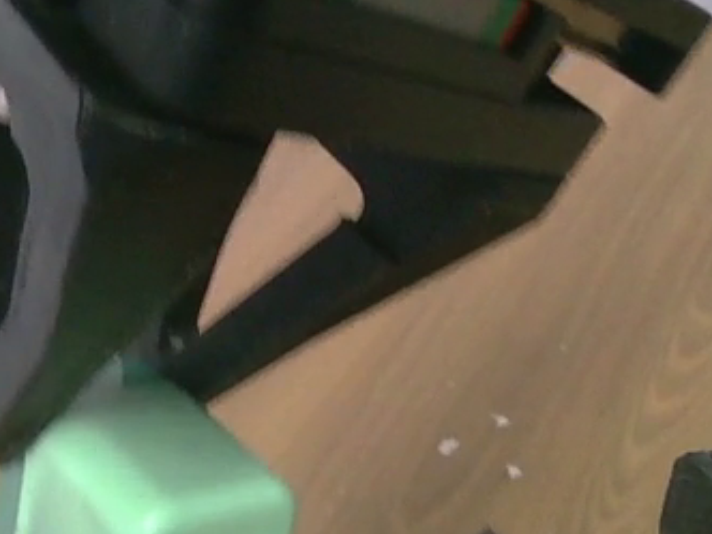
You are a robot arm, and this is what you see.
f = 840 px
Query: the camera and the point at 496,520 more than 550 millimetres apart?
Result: Nope.
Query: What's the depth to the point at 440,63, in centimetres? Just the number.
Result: 8.4
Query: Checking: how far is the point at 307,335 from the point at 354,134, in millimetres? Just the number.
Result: 48
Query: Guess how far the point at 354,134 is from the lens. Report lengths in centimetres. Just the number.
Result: 8.3
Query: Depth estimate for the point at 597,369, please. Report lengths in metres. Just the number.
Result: 0.333
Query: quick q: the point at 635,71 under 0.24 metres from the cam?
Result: Yep.
